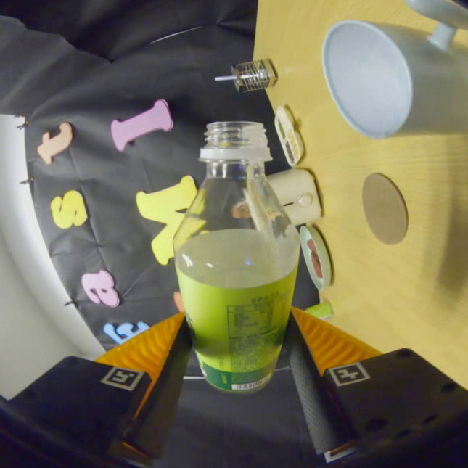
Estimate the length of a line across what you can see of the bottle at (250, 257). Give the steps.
Physical span ≈ 5.6 cm
Endpoints: (175, 257), (298, 257)
Span in pixels = 298 - 175 = 123 px
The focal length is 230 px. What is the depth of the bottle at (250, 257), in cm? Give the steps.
Depth = focal length · physical span / span in pixels = 230 · 5.6 / 123 = 10.5 cm
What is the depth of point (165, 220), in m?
0.880
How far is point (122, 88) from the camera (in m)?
0.753
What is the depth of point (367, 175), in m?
0.312
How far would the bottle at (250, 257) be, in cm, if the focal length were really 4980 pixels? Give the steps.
Depth = focal length · physical span / span in pixels = 4980 · 5.6 / 123 = 226.7 cm
